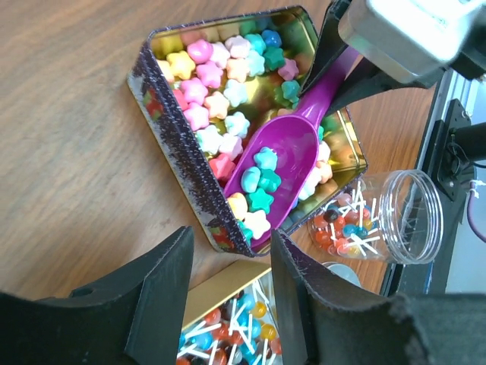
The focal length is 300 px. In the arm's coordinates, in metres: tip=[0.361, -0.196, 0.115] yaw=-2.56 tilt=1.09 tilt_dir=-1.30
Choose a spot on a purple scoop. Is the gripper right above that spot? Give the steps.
Purple scoop: pixel (291, 134)
Spot straight below the gripper: (170, 233)
Gap right in the picture ≈ 0.091 m
Gap up in the picture ≈ 0.085 m
Picture right, in the arm's axes = (cos(yaw), sin(yaw)) = (cos(-2.56), sin(-2.56)) = (-0.836, -0.549)
Picture up, in the arm's axes = (-sin(yaw), cos(yaw)) = (0.549, -0.836)
Move = gap right * picture right + gap up * picture up = 0.091 * (-0.836, -0.549) + 0.085 * (0.549, -0.836) = (-0.029, -0.121) m
New position = tip + move = (0.361, -0.196) + (-0.029, -0.121) = (0.332, -0.317) m
Length of the move = sqrt((-0.029)^2 + (-0.121)^2) = 0.124 m
Lined up (within 0.02 m)? 0.124 >= 0.02, so no
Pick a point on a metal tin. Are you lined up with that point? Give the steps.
Metal tin: pixel (150, 89)
Spot straight below the gripper: (170, 233)
Gap right in the picture ≈ -0.031 m
Gap up in the picture ≈ 0.097 m
Picture right, in the arm's axes = (cos(yaw), sin(yaw)) = (cos(-2.56), sin(-2.56)) = (-0.836, -0.549)
Picture up, in the arm's axes = (-sin(yaw), cos(yaw)) = (0.549, -0.836)
Move = gap right * picture right + gap up * picture up = -0.031 * (-0.836, -0.549) + 0.097 * (0.549, -0.836) = (0.079, -0.064) m
New position = tip + move = (0.361, -0.196) + (0.079, -0.064) = (0.440, -0.260) m
Length of the move = sqrt(0.079^2 + (-0.064)^2) = 0.102 m
Lined up (within 0.02 m)? 0.102 >= 0.02, so no
